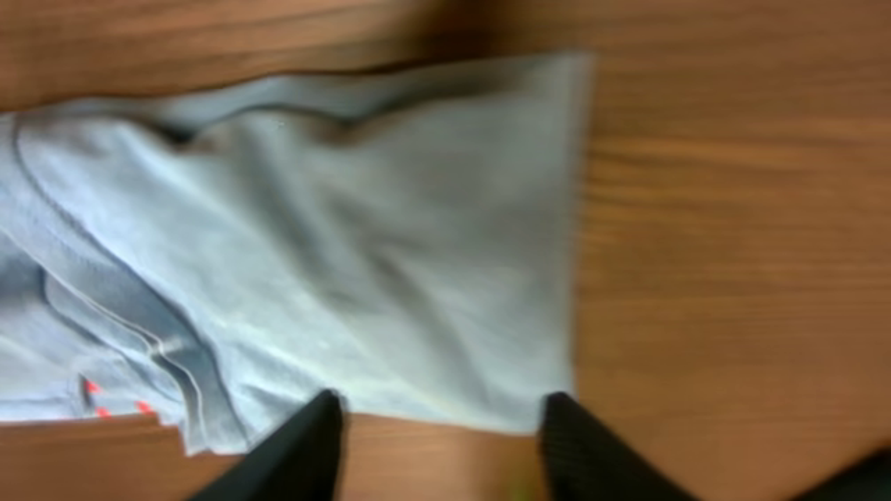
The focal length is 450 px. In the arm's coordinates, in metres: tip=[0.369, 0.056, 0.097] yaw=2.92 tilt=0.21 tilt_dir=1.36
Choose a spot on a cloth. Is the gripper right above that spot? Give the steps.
Cloth: pixel (288, 235)
Spot straight below the gripper: (442, 184)
Error right in the picture ≈ -0.065 m
Error up in the picture ≈ -0.025 m
Picture right, in the arm's axes = (cos(yaw), sin(yaw)) = (cos(2.92), sin(2.92)) = (-0.976, 0.220)
Picture up, in the arm's axes = (-sin(yaw), cos(yaw)) = (-0.220, -0.976)
Move = error right · picture right + error up · picture up = -0.065 · (-0.976, 0.220) + (-0.025) · (-0.220, -0.976) = (0.069, 0.010) m
Goal = tip + move = (0.369, 0.056) + (0.069, 0.010) = (0.438, 0.066) m
Length of the move = √(0.069² + 0.010²) = 0.070 m
Lined up (within 0.02 m)? 0.070 ≥ 0.02, so no
